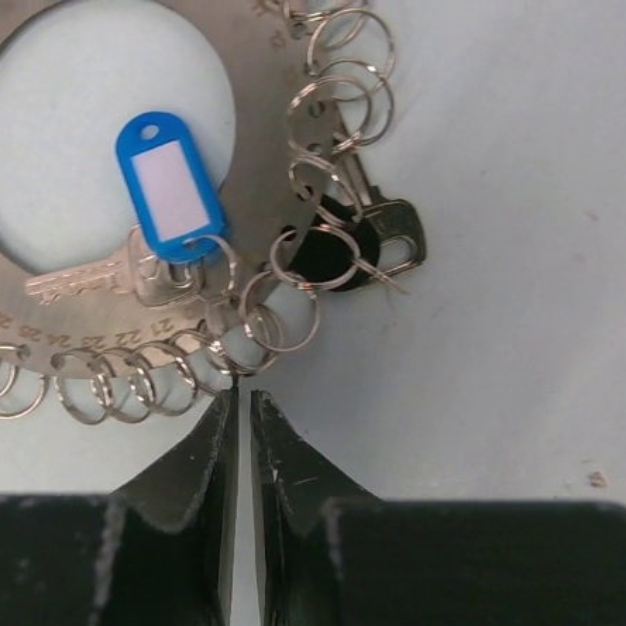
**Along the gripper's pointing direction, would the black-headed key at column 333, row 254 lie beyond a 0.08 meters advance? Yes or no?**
No

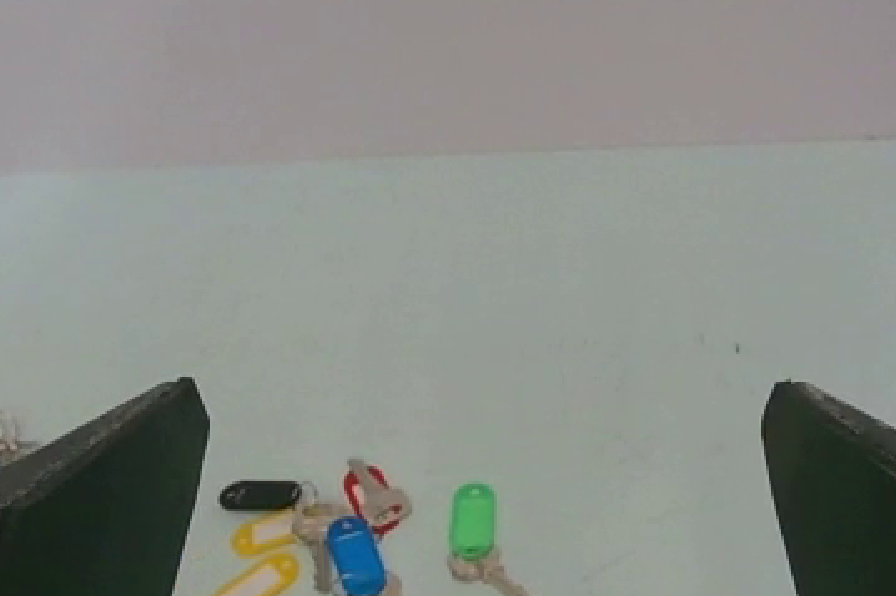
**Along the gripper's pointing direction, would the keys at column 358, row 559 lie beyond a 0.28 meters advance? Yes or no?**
No

